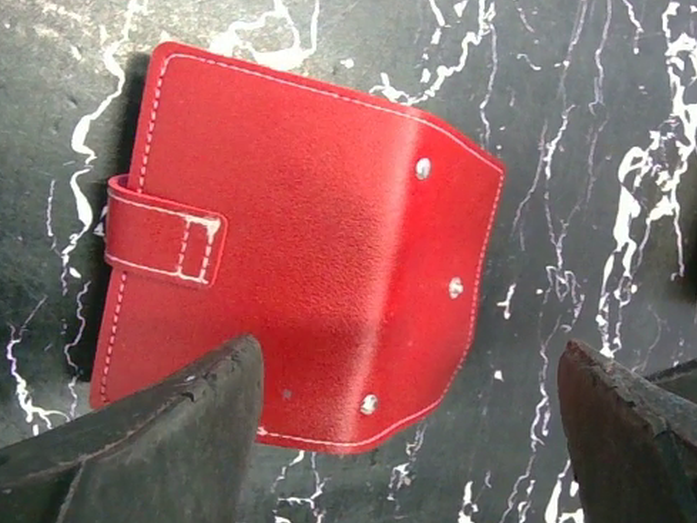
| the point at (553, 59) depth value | 10.0 inches |
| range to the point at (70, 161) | 7.0 inches |
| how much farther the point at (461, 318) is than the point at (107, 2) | 2.4 inches |
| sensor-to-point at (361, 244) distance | 6.8 inches |
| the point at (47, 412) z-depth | 7.4 inches |
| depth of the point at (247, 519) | 9.0 inches |
